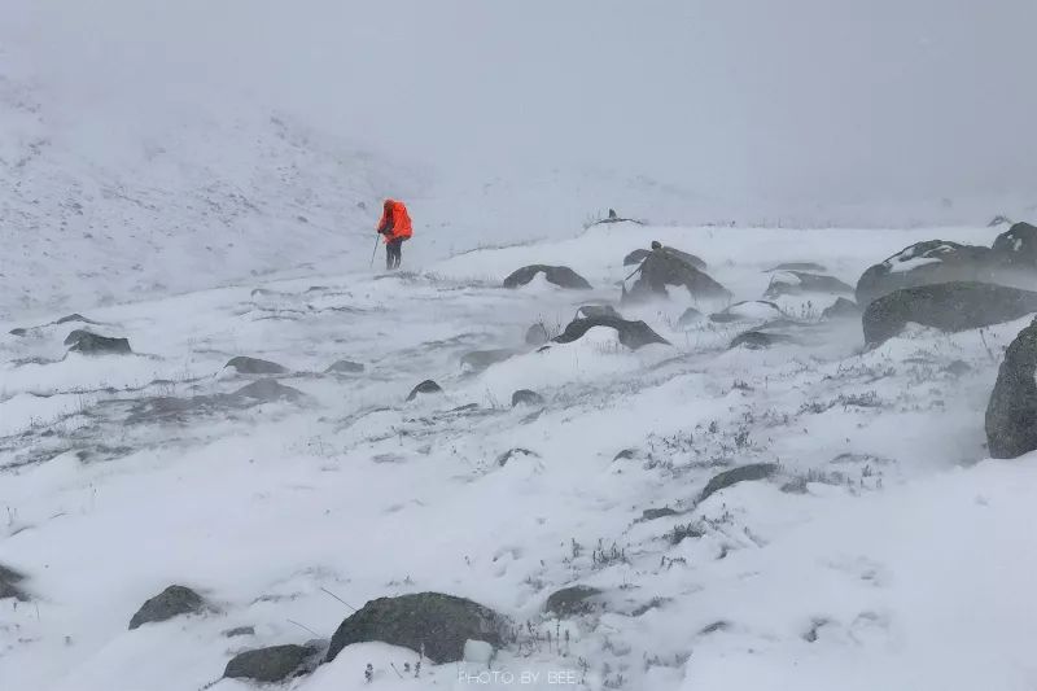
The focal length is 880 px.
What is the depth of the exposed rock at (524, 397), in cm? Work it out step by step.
Opposite edges: (510, 401), (542, 398)
Physical size ≈ 39.3 cm
Size in the image = √((542 - 510)² + (401 - 398)²) = 32 px
Depth = focal length × physical size / size in the image = 880 × 39.3 / 32 = 1080.8 cm
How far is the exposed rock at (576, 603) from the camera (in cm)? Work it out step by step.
Opposite edges: (544, 606), (601, 595)
Physical size ≈ 35.6 cm
Size in the image = √((601 - 544)² + (606 - 595)²) = 58 px
Depth = focal length × physical size / size in the image = 880 × 35.6 / 58 = 540.1 cm
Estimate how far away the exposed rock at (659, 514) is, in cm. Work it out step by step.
Opposite edges: (638, 519), (679, 513)
Physical size ≈ 30.6 cm
Size in the image = √((679 - 638)² + (519 - 513)²) = 41 px
Depth = focal length × physical size / size in the image = 880 × 30.6 / 41 = 656.8 cm
